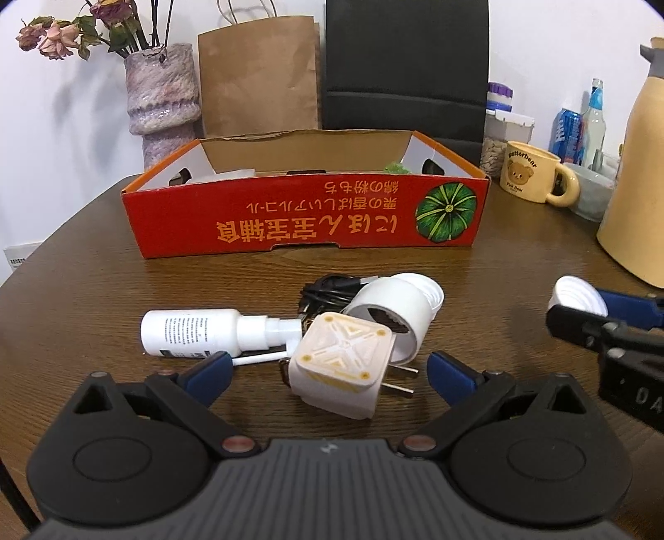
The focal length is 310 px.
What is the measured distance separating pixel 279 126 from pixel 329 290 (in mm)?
369

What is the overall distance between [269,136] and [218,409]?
382 millimetres

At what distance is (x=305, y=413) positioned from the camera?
147mm

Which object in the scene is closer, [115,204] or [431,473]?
[431,473]

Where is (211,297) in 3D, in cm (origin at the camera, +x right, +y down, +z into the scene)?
(-9.0, 1.5, 22.1)

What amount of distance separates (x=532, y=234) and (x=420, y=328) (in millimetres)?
266

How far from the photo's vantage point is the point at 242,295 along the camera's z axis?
0.734ft

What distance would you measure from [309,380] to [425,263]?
6.47 inches

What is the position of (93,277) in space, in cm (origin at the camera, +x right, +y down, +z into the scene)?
(-23.4, 0.0, 24.2)

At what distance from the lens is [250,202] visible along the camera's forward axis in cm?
23.7

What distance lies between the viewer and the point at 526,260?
26.3 cm

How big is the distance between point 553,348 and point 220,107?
0.558m

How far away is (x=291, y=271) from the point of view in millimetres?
247

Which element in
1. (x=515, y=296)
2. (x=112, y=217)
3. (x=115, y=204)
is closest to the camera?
(x=515, y=296)

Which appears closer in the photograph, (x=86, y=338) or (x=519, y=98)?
(x=86, y=338)

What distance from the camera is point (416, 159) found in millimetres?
395

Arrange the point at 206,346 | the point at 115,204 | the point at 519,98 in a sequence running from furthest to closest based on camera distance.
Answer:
the point at 519,98 → the point at 115,204 → the point at 206,346

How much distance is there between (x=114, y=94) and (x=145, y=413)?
69.7cm

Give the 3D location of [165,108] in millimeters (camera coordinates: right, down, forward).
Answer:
(-262, -268, 388)

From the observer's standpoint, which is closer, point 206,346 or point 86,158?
point 206,346

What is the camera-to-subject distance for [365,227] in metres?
0.259

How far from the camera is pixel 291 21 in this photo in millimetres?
368

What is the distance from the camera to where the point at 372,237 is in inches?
10.50
